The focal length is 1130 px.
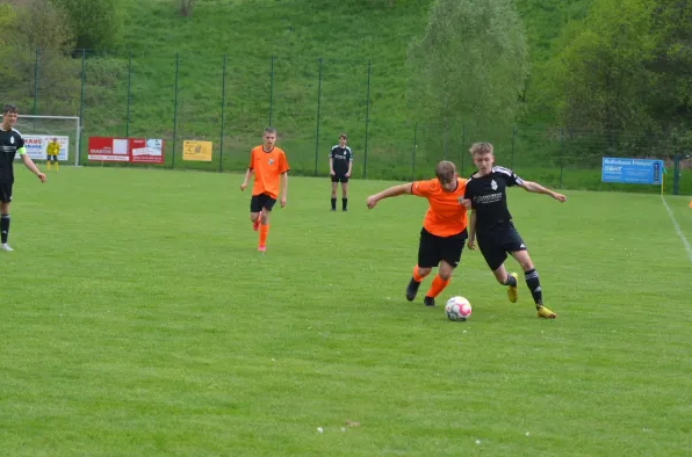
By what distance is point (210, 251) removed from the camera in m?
16.8

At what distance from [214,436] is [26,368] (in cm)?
217

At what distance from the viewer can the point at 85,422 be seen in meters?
6.47

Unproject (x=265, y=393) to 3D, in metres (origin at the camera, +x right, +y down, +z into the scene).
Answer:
(-0.52, 1.07, 7.33)

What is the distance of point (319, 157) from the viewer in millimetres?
57342

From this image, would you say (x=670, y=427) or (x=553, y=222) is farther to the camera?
(x=553, y=222)

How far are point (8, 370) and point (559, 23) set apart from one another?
74.6 m

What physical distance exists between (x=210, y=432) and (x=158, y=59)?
231 feet

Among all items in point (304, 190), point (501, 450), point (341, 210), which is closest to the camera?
point (501, 450)

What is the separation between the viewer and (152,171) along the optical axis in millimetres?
50655

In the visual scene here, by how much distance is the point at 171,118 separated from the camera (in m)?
64.1

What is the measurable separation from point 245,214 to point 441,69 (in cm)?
3650

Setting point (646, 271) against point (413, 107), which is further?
point (413, 107)

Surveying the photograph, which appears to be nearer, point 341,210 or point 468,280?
point 468,280

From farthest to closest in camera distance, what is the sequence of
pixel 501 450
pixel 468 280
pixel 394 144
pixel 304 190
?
pixel 394 144 → pixel 304 190 → pixel 468 280 → pixel 501 450

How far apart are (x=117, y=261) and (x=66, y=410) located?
8208 mm

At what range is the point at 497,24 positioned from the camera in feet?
200

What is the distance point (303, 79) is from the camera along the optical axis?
71.7m

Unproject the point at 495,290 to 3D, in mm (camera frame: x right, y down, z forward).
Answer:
(1773, 738, 13414)

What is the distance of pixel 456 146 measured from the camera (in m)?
57.4

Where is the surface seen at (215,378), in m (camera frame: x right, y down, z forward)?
(-0.89, 1.03, 7.72)

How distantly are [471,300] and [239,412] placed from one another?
5951 mm

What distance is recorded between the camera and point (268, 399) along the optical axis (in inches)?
282
